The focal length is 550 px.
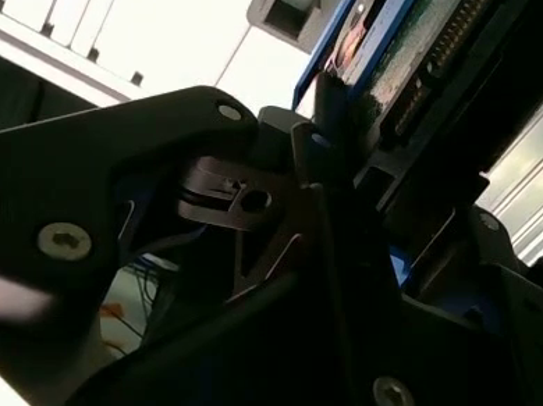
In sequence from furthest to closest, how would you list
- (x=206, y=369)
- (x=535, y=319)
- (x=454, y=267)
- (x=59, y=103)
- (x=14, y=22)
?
(x=59, y=103), (x=14, y=22), (x=454, y=267), (x=535, y=319), (x=206, y=369)

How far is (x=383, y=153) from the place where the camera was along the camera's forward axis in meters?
0.121

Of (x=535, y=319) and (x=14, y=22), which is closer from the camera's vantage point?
(x=535, y=319)

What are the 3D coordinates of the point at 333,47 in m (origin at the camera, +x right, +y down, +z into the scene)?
(0.023, -0.057, 0.199)

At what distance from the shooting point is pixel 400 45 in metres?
0.130

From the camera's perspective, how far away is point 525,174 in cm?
50.6

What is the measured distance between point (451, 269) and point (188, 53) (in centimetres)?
39.4

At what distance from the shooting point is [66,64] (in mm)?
484

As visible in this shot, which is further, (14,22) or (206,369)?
(14,22)

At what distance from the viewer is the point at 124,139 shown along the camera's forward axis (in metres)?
0.096

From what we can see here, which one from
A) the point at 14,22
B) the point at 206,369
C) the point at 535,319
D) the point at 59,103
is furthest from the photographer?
the point at 59,103

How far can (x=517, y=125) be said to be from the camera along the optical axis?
112mm

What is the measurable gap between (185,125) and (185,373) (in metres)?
0.051

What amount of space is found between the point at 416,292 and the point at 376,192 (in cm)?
2.5

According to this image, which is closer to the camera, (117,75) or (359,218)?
(359,218)

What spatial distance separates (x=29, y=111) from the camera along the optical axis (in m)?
1.423

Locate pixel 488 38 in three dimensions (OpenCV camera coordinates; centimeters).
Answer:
(4.3, -3.3, 10.4)

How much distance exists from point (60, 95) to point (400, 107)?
1.392 meters

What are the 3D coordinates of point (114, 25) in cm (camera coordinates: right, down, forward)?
(-12.8, -14.6, 46.0)

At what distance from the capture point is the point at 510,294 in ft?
0.308

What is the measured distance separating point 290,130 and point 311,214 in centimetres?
3.5

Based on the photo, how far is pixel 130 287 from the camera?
58.90 inches

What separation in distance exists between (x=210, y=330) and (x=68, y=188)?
0.098ft
